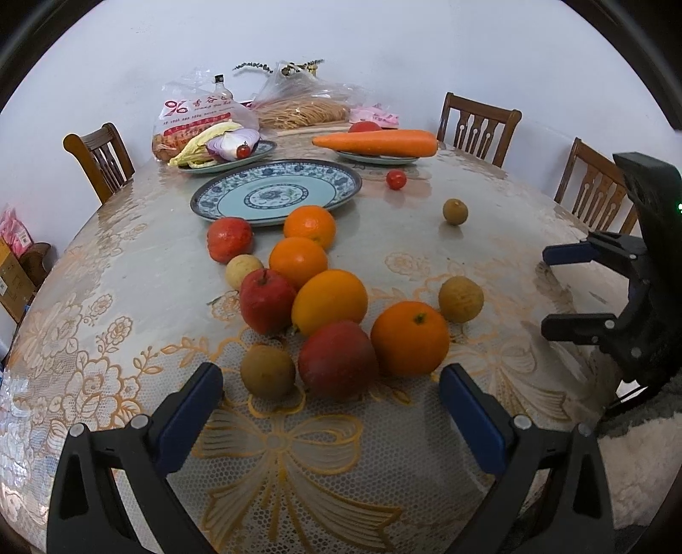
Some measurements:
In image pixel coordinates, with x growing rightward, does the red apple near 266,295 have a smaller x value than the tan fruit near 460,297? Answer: Yes.
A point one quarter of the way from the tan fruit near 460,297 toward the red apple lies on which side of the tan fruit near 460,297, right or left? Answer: Left.
